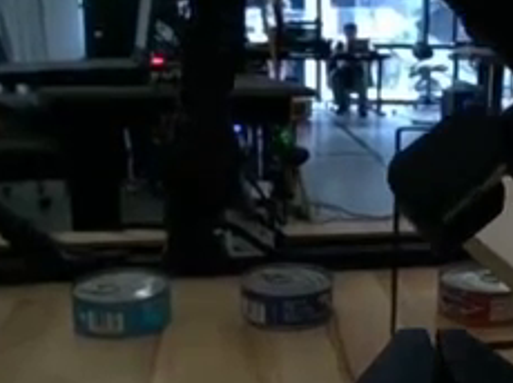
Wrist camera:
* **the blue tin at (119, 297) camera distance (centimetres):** 59.2
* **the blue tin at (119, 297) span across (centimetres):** 7.6
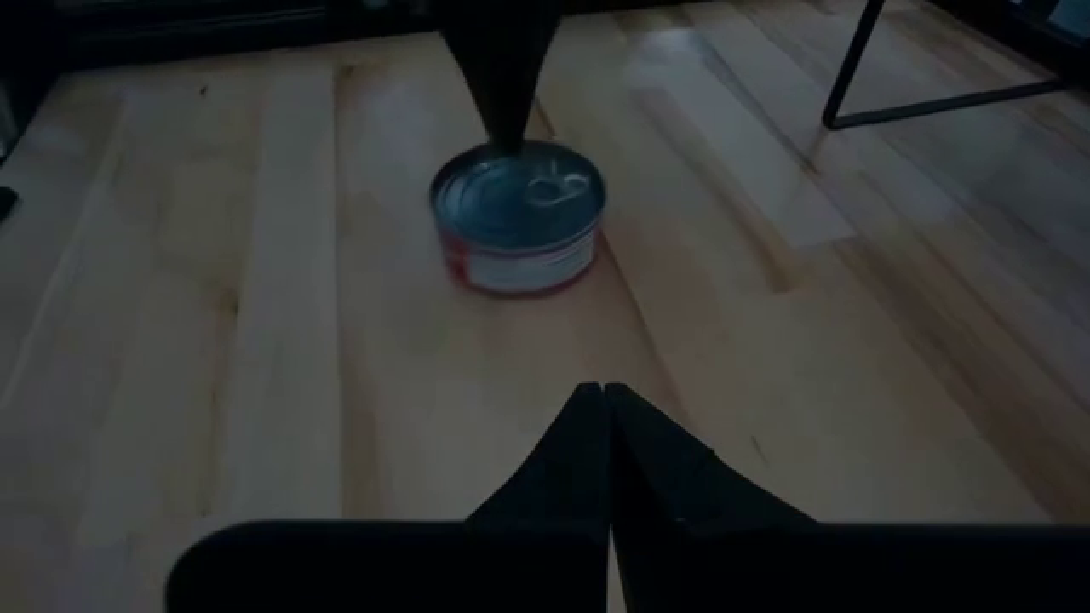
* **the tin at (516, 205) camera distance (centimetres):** 25.9
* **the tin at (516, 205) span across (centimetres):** 7.5
